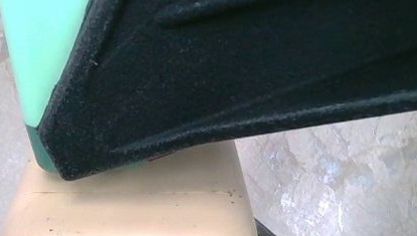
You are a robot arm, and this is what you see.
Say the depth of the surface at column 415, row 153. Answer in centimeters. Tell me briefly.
Around 37 centimeters.

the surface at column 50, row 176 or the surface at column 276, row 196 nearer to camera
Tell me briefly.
The surface at column 50, row 176 is nearer.

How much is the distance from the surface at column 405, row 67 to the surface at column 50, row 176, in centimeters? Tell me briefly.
About 7 centimeters apart.

